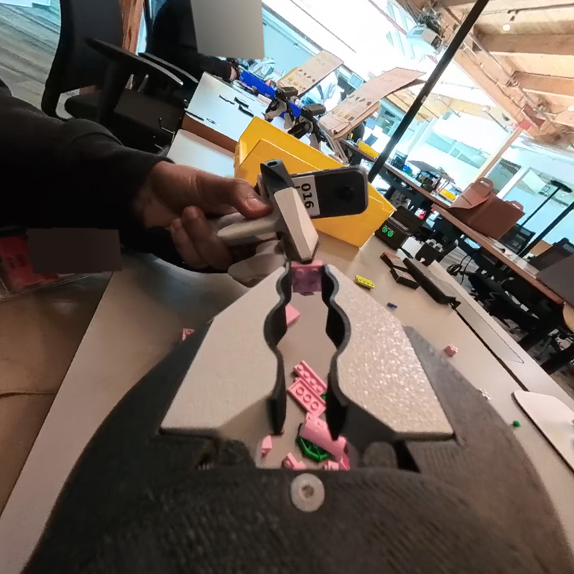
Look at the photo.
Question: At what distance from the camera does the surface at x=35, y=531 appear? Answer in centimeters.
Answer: Around 12.2 centimeters.

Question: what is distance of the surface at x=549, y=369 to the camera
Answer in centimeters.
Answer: Around 161.1 centimeters.

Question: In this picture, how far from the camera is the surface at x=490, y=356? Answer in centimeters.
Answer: Around 47.8 centimeters.

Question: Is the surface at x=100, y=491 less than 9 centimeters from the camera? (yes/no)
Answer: Yes.

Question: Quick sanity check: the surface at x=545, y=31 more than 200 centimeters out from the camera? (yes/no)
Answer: Yes.

